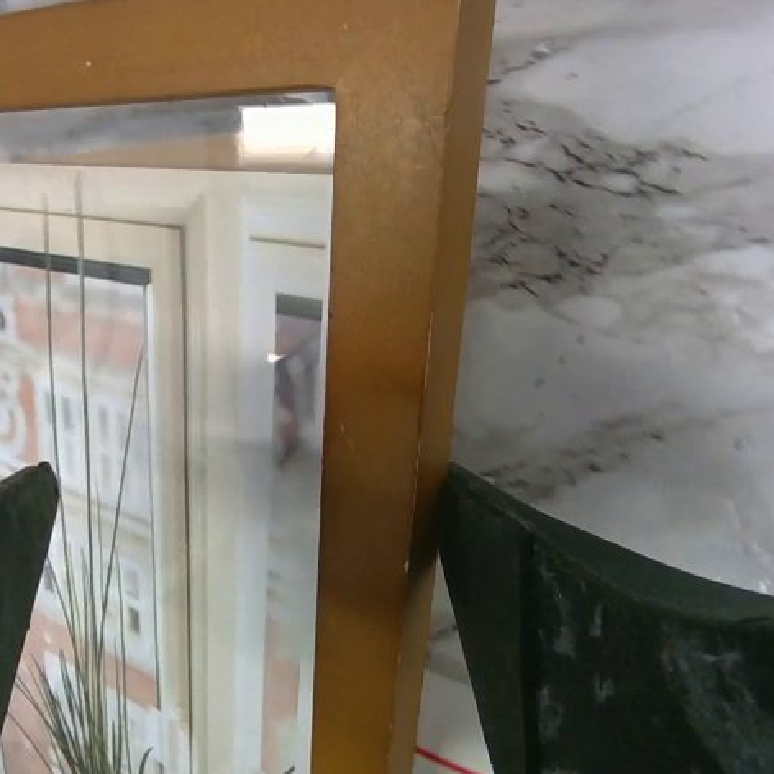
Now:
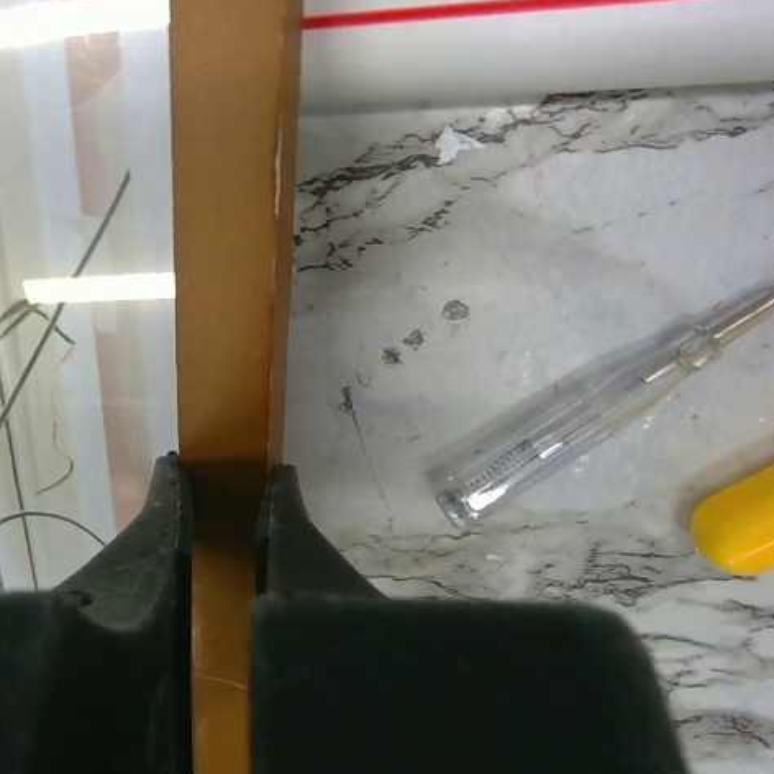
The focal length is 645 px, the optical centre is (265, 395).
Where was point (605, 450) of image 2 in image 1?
out of view
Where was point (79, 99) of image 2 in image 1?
[267, 718]
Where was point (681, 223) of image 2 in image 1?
out of view
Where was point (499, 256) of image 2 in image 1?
out of view
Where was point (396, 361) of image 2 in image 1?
out of view
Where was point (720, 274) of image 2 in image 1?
out of view
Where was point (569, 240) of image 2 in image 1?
out of view
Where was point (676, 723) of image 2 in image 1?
on the gripper
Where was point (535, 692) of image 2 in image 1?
on the gripper
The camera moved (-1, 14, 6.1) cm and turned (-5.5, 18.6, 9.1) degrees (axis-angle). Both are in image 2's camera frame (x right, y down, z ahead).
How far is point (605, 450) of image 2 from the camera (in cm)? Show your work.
In image 1: out of view, so can't triangulate
Depth by eye ~ 15.8 cm
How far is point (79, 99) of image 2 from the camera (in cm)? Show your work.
In image 1: (267, 718)
Lens distortion: small
With the camera's turn undone = (267, 718) rotated by (5.5, -18.6, -9.1) degrees = (103, 667)
Parallax in y = 667 - 99 = 568 px
Pixels from centre = 667 - 395 = 272 px
Depth = (focal length * move down - pixels from centre * move ahead) / parallax = (645 * 14 - 272 * 6.1) / 568 = (9030 - 1659.2) / 568 = 7370.8 / 568 = 13.0 cm
